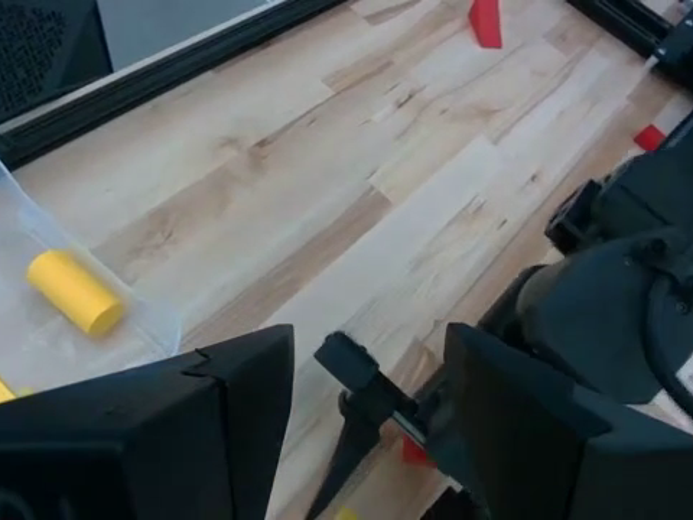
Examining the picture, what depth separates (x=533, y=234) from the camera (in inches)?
18.44

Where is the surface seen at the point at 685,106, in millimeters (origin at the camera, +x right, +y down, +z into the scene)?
(446, -203, 633)

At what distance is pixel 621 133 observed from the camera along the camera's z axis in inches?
22.65

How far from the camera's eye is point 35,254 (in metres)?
0.338

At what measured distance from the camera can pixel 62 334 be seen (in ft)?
1.047

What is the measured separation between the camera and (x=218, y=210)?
0.394 m

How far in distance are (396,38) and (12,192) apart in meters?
0.431

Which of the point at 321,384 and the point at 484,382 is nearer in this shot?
the point at 484,382

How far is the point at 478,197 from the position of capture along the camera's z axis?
18.63 inches

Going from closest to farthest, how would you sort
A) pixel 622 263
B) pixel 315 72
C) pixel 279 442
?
pixel 279 442, pixel 622 263, pixel 315 72

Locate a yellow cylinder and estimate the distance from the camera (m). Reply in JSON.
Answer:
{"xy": [77, 293], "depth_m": 0.302}

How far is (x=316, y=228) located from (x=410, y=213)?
9.3cm

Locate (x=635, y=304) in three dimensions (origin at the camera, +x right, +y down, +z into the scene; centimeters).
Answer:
(12.5, 1.9, 20.6)

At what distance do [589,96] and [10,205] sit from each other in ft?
2.085

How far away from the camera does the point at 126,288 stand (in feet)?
1.128

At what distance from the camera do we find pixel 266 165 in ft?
1.398

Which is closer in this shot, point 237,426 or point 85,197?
point 237,426

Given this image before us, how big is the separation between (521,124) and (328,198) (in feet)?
0.854
